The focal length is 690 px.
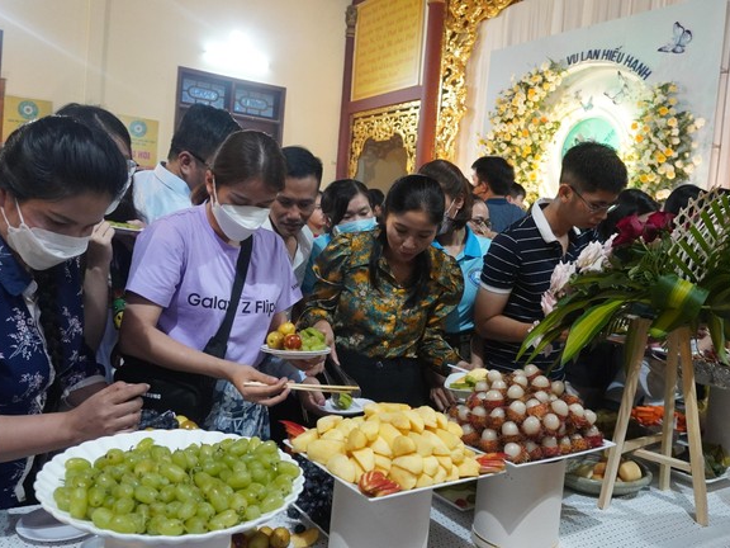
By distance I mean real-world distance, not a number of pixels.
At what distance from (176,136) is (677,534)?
6.17 ft

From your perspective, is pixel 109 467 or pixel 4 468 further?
pixel 4 468

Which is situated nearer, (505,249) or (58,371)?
(58,371)

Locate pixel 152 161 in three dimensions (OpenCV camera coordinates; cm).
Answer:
(-237, -125, 783)

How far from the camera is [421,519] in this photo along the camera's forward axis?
1.05 metres

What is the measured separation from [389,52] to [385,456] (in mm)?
7441

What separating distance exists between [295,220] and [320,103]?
673cm

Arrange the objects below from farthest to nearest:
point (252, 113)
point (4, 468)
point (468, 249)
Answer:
point (252, 113) → point (468, 249) → point (4, 468)

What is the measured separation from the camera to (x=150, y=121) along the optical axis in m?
7.77

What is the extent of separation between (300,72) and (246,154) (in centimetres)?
731

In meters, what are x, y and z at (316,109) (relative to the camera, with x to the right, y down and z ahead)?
(-0.61, -2.06, 8.71)

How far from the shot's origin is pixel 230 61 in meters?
8.13

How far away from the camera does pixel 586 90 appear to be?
5562mm

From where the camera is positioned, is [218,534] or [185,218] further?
[185,218]

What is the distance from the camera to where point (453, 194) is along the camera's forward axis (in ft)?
8.87

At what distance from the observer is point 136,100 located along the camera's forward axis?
769 centimetres

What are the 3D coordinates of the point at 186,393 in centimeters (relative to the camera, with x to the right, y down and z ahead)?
(-41, 28, 161)

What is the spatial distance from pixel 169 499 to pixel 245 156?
92 cm

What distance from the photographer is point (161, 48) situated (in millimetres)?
7776

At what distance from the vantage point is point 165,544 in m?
0.84

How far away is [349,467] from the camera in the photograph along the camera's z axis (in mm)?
1003

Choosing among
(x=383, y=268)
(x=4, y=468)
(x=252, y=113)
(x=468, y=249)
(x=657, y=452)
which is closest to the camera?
(x=4, y=468)

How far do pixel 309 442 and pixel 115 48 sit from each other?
7439mm
